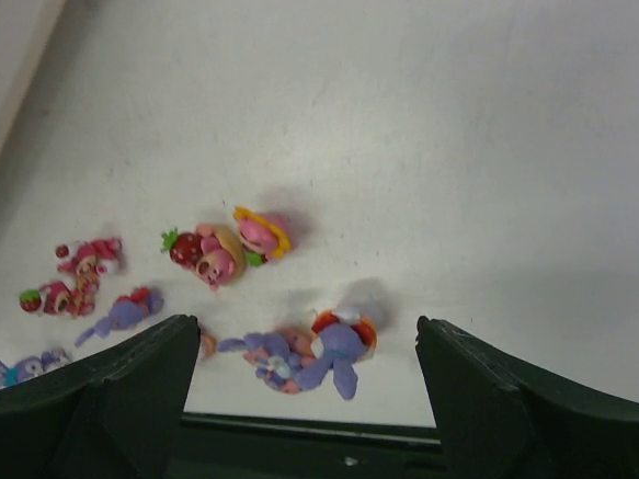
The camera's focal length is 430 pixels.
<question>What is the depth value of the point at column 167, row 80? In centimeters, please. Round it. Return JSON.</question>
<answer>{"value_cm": 42}</answer>
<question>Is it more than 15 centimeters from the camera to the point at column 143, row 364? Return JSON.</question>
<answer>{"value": false}</answer>
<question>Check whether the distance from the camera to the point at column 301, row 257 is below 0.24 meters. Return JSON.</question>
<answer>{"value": false}</answer>
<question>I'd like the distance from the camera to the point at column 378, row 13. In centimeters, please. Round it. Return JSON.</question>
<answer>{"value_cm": 35}</answer>
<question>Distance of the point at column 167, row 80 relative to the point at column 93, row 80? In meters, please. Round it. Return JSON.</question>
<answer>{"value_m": 0.09}</answer>
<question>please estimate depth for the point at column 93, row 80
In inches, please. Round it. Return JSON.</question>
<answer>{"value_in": 18}</answer>
